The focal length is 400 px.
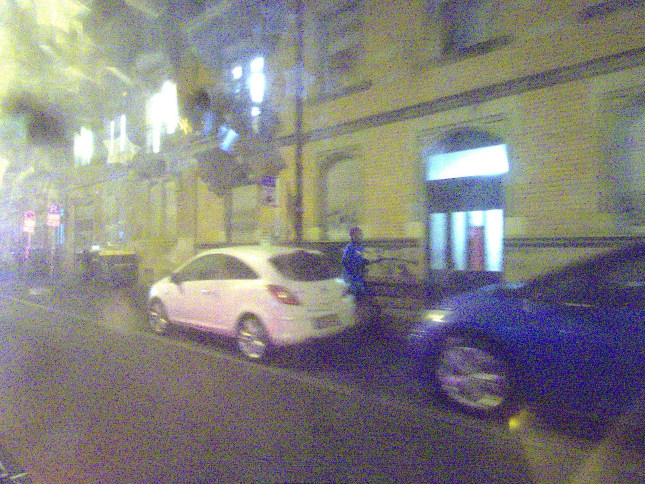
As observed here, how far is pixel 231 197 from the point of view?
468 inches

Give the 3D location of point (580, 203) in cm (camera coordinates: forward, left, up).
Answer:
(643, -400, 57)

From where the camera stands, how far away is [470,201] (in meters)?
7.69

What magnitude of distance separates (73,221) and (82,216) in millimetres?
3170

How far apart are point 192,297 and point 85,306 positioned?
6155mm

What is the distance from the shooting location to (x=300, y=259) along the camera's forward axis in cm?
523

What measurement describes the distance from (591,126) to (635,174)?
934mm

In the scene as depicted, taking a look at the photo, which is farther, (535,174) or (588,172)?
(535,174)

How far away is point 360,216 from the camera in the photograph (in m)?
9.23

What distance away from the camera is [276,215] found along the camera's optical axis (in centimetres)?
1029

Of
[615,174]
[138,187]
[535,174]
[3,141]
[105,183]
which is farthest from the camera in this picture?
[3,141]

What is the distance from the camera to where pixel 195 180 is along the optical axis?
12.8m

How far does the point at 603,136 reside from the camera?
6.27m

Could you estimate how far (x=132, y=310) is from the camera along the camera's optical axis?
9484 mm

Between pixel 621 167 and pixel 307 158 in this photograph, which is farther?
pixel 307 158

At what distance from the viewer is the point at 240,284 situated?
529 cm

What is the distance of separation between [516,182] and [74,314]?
944 centimetres

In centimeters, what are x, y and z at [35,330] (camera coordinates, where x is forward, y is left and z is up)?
(731, 538, -160)

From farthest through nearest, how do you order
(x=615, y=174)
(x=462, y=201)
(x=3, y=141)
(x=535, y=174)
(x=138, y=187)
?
(x=3, y=141) > (x=138, y=187) > (x=462, y=201) > (x=535, y=174) > (x=615, y=174)

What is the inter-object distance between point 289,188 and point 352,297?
4991 millimetres

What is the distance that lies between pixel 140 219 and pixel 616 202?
1433 centimetres

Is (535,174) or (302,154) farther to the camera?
(302,154)

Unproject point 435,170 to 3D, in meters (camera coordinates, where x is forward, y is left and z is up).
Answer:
(8.53, -2.36, 1.45)
